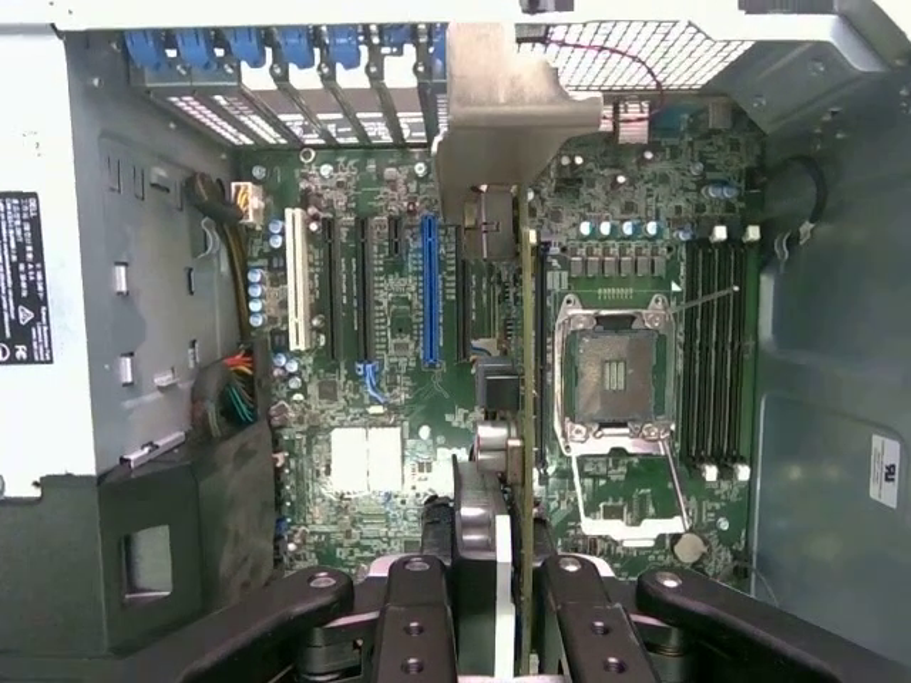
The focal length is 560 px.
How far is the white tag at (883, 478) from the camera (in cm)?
25.5
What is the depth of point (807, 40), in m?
0.211
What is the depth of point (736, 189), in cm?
34.1
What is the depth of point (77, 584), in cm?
21.7
